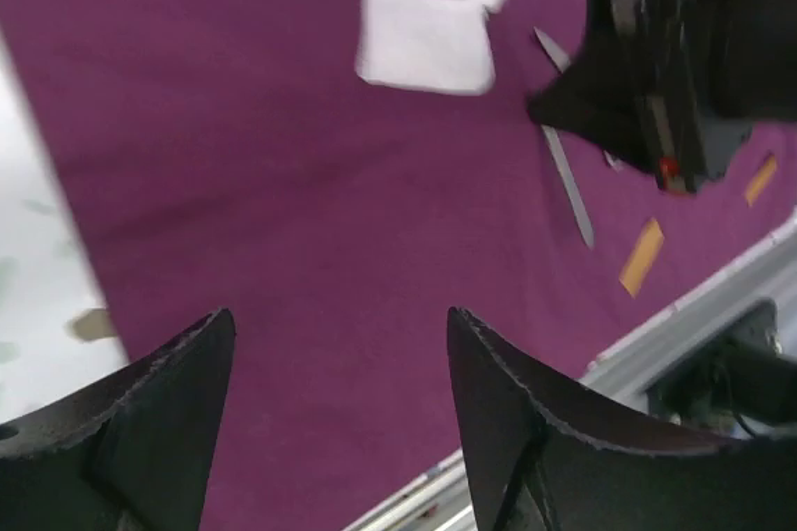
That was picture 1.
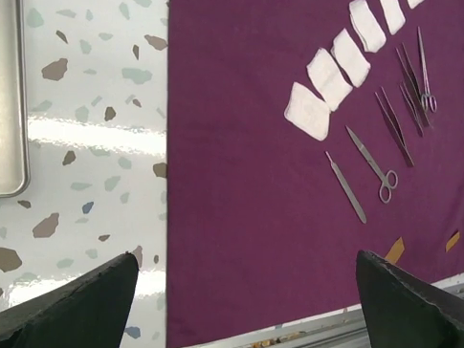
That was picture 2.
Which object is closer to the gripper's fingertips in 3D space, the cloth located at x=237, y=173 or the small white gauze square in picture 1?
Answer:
The cloth
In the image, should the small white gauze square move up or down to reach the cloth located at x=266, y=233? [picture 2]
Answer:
Down
